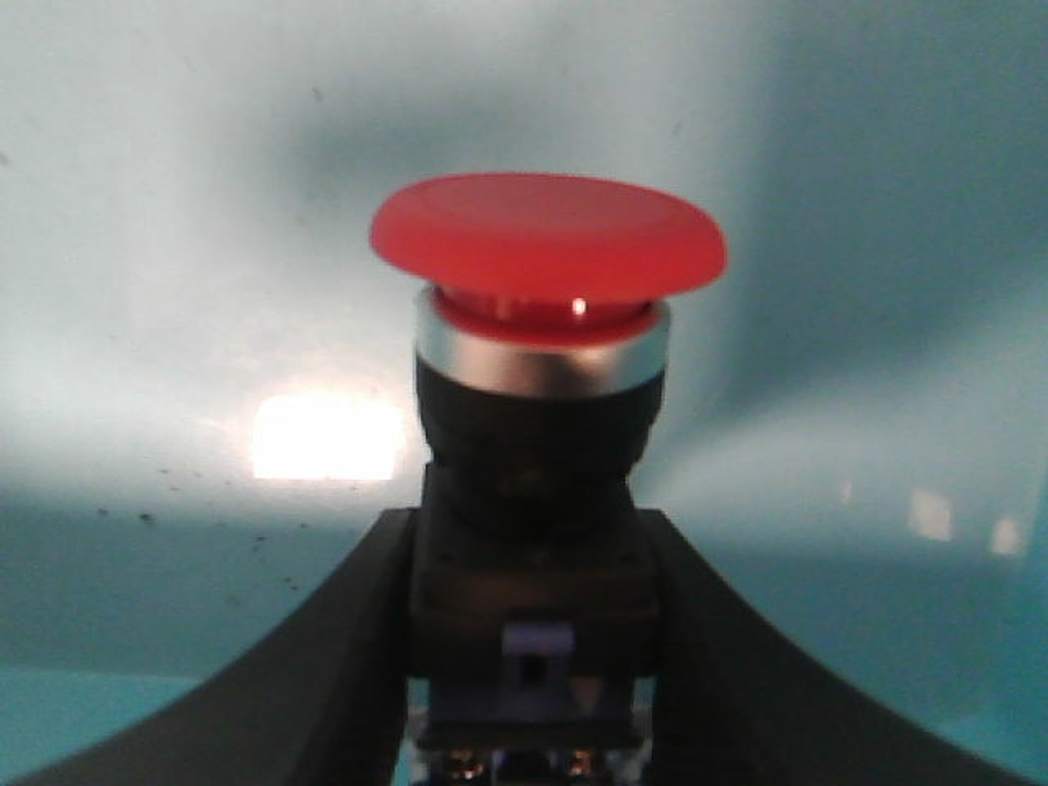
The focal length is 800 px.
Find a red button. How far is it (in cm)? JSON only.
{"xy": [526, 249], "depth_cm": 8.5}
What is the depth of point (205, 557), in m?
0.161
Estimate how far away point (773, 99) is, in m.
0.131
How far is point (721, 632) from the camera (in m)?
0.082
